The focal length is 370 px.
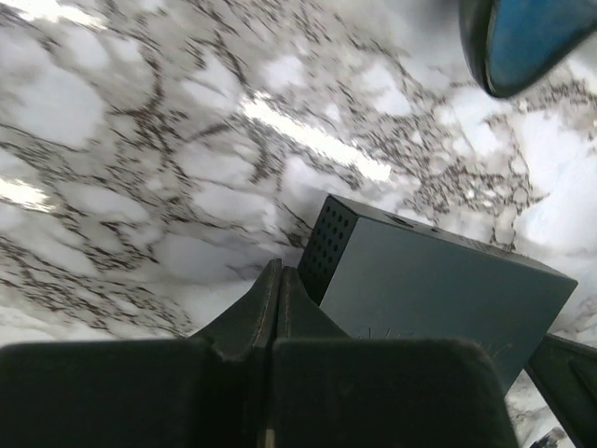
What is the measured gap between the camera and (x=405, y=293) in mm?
150

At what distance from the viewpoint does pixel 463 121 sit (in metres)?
0.16

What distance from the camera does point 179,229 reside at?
130 millimetres

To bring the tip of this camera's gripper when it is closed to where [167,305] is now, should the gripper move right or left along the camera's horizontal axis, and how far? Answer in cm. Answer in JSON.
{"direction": "left", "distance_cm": 4.5}

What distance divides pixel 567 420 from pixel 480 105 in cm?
18.7

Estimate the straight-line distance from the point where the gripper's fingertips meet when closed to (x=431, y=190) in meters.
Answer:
0.08

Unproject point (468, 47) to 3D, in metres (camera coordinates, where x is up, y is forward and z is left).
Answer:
(0.055, 0.109, -0.051)

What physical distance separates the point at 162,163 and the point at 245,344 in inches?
2.88

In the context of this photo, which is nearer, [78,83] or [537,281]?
[78,83]

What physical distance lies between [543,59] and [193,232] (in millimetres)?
128

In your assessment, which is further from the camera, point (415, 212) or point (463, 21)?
point (415, 212)

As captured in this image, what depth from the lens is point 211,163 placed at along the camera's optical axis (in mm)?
125

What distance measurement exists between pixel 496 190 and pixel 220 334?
0.16 metres

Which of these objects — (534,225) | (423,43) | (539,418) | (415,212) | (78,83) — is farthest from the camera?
(539,418)

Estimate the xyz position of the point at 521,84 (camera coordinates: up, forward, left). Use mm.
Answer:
(45, 112, -68)

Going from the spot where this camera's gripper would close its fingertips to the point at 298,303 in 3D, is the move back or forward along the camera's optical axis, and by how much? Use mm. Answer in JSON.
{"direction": "back", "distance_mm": 49}

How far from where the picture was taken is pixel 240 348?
0.230ft

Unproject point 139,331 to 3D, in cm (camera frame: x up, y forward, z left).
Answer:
(-4.0, 14.0, 6.2)

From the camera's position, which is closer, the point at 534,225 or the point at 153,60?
the point at 153,60

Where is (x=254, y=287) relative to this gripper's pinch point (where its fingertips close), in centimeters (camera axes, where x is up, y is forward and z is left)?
(0.0, -3.1, 0.9)

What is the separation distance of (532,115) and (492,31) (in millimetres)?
90

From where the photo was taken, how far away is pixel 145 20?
0.10 metres

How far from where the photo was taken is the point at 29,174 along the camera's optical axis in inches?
4.20

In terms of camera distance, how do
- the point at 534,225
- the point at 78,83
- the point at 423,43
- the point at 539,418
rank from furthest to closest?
the point at 539,418 → the point at 534,225 → the point at 423,43 → the point at 78,83

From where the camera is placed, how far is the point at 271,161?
13.3cm

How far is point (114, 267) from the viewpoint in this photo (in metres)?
0.13

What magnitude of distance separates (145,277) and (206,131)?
57 mm
